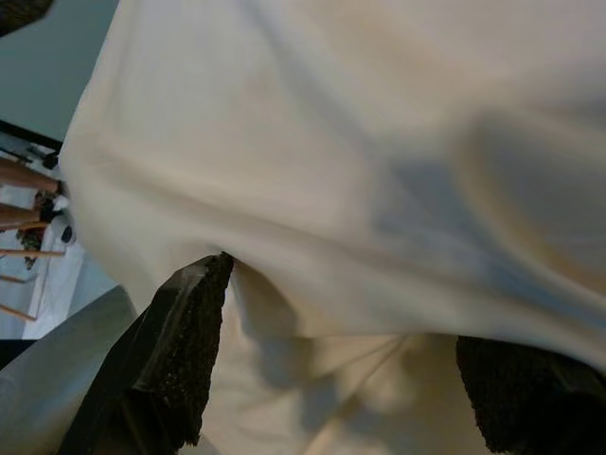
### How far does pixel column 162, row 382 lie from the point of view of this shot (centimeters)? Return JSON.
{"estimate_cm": 6.9}

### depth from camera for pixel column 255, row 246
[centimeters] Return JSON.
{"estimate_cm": 10.2}

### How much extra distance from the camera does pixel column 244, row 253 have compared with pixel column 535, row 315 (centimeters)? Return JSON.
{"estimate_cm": 3.3}

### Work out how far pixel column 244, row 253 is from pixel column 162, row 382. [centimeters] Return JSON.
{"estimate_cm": 4.2}

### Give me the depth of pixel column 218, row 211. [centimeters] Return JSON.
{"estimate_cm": 11.0}

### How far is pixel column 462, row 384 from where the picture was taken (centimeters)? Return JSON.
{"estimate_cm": 10.5}

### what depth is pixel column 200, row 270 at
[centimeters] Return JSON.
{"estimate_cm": 9.3}

